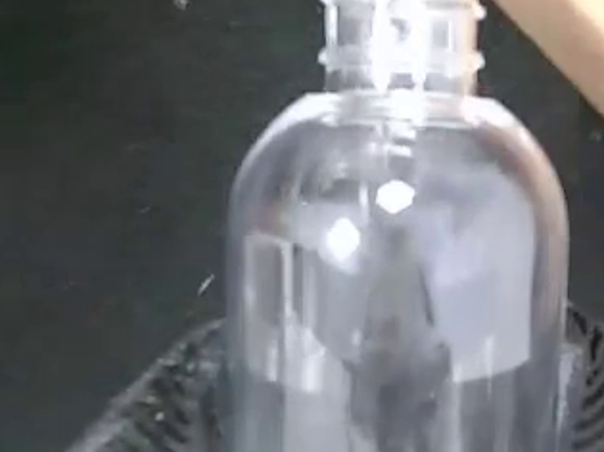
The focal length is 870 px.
Let me know the depth of pixel <585, 205>. Use mm.

179

What's the depth of pixel <261, 62> in this frame, in mm?

183

Could you estimate how far pixel <58, 173> is from the camera, in mm?

189

what depth is pixel <252, 41> at
Use mm.

182

Work out how far pixel <574, 269> is from the camera's viewpoint. Use mm.

181

Camera-to-pixel <87, 102> range, in mm?

187

How far back from the lens is pixel <108, 272>, in mm?

191

